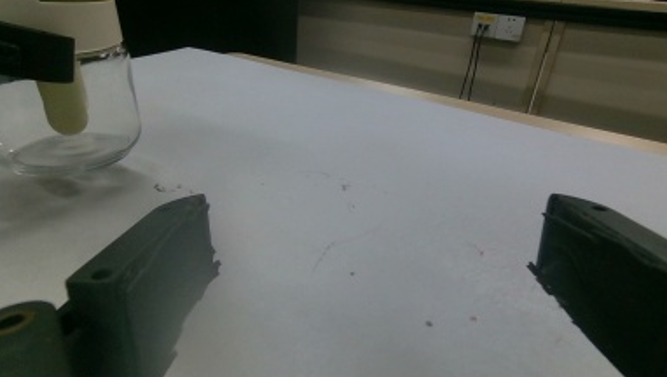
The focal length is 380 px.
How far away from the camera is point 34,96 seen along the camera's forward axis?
204 mm

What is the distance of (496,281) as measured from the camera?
198 mm

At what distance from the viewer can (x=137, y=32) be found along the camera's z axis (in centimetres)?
85.9

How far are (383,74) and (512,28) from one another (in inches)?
20.35

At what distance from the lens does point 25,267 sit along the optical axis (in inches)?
7.87

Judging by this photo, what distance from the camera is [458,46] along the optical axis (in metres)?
1.406

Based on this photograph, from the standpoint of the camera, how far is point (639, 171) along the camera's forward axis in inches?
12.17

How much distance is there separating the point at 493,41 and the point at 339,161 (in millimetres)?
1283

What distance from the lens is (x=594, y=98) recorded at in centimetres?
127.7

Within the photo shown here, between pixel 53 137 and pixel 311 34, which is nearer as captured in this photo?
pixel 53 137

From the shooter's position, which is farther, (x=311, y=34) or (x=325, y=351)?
(x=311, y=34)

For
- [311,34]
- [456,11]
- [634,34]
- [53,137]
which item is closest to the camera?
[53,137]

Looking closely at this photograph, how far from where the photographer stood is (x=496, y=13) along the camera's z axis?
4.233 feet

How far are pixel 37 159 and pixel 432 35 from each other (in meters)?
1.447

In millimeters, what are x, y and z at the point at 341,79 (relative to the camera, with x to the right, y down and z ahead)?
(13, -172, 595)

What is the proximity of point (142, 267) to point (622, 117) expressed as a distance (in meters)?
1.588

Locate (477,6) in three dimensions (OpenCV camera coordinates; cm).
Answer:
(50.7, -64.2, 131.4)

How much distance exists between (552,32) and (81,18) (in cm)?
143.0

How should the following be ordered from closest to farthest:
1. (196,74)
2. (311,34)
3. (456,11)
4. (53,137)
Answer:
(53,137) → (196,74) → (456,11) → (311,34)

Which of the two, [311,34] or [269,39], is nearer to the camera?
[269,39]

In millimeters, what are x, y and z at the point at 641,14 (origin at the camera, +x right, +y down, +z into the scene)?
(932, -526, 1120)

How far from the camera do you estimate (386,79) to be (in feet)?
5.256

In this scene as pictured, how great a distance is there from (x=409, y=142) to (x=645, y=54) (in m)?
1.270
